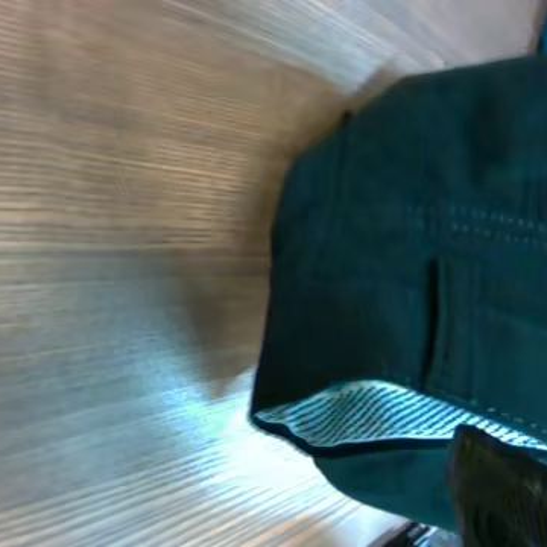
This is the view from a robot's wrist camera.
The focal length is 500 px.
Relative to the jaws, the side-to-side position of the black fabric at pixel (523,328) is 10.8 centimetres to the right.
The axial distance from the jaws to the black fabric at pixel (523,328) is 7.3 centimetres.
